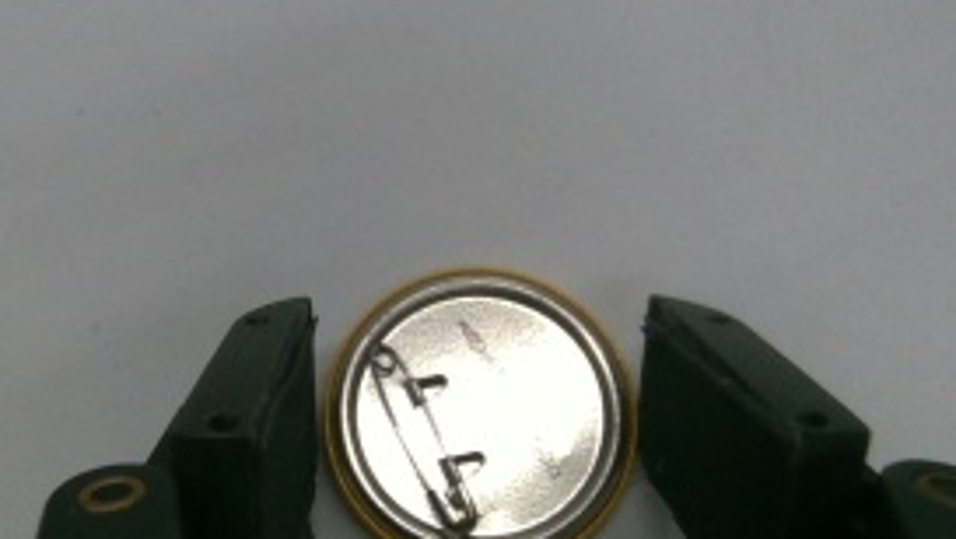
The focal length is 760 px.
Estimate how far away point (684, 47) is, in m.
0.135
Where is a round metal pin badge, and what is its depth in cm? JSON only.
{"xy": [478, 393], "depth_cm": 10.9}
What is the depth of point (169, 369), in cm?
11.5
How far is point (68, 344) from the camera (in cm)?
11.7
